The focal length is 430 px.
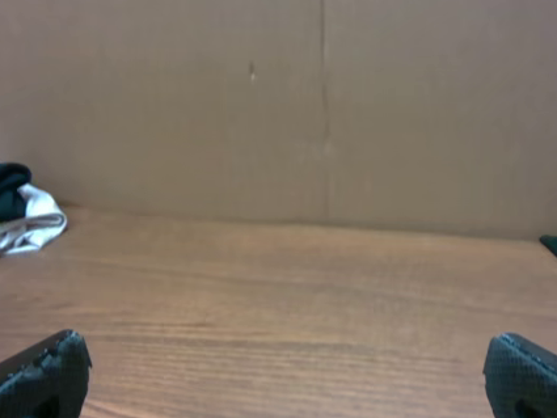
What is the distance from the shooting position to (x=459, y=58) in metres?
0.53

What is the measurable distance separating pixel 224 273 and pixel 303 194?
18.3cm

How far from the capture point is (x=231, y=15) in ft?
1.84

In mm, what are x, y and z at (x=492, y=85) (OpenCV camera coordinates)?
(274, -158, 534)

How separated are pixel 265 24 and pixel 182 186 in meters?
0.29

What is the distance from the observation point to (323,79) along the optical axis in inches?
22.79

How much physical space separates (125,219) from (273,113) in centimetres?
33.1

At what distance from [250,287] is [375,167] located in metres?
0.25

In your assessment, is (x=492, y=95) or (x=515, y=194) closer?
(x=492, y=95)

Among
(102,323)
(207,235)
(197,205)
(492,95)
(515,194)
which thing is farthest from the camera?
(197,205)

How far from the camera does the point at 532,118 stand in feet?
1.77

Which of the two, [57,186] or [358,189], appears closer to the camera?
[358,189]

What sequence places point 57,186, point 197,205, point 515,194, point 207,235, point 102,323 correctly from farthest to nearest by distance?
1. point 57,186
2. point 197,205
3. point 207,235
4. point 515,194
5. point 102,323

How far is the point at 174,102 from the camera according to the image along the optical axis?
0.64 metres

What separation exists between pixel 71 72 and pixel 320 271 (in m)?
0.49

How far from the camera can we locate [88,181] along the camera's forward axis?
29.83 inches

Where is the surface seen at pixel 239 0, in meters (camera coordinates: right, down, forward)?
(-0.052, -0.275, 0.552)

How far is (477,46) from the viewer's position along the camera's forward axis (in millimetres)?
517

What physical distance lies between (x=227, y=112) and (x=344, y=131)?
0.573ft

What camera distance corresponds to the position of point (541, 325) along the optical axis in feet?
1.47

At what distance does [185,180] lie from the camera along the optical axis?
0.70m

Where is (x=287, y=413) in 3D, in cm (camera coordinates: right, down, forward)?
(0.8, 17.6, 36.9)
